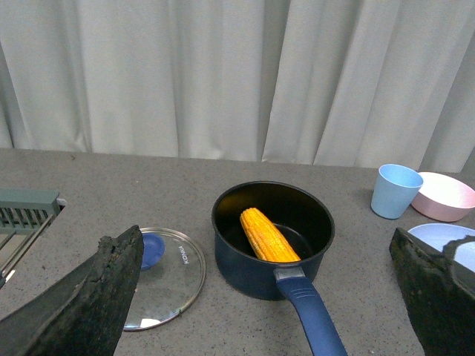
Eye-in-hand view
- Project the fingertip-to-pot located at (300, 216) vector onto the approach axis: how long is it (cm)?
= 30.8
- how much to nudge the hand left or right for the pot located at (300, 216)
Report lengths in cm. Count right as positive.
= 9.3
